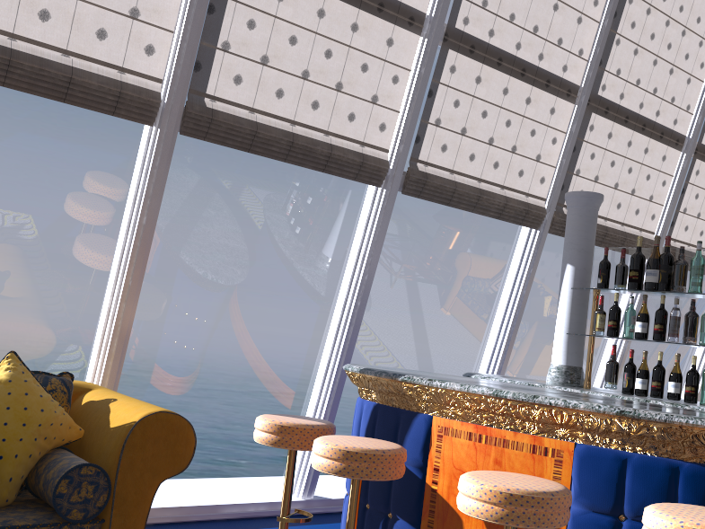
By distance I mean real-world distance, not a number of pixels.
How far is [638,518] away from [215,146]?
78.7 feet

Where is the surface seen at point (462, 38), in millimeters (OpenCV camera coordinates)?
(704, -1439, 5098)

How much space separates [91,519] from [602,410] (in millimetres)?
1937

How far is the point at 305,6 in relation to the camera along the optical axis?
4442 millimetres

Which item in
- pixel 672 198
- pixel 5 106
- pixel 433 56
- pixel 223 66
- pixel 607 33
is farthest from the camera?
pixel 5 106

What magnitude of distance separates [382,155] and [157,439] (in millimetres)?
2497

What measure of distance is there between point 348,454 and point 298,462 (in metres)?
2.32

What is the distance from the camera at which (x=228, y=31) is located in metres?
4.24

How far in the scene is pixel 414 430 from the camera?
359 centimetres

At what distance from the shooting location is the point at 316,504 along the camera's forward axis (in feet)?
17.4

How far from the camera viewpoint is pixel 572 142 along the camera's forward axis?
5.86m

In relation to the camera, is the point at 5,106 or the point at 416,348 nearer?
the point at 5,106

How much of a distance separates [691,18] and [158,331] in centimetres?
2048

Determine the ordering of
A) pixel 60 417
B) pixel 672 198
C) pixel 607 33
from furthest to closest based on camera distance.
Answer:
pixel 672 198 → pixel 607 33 → pixel 60 417

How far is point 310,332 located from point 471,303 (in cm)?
585

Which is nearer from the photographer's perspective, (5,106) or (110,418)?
(110,418)

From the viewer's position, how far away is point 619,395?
4.00 meters

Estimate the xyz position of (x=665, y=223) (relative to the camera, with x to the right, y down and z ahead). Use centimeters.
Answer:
(270, -36, 679)

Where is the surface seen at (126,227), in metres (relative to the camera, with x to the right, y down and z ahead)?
(-1.19, -0.19, 4.26)

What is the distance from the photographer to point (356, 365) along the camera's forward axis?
4006 mm

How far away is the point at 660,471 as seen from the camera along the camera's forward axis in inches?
112

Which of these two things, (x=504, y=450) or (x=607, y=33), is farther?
(x=607, y=33)

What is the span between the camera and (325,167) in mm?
4736
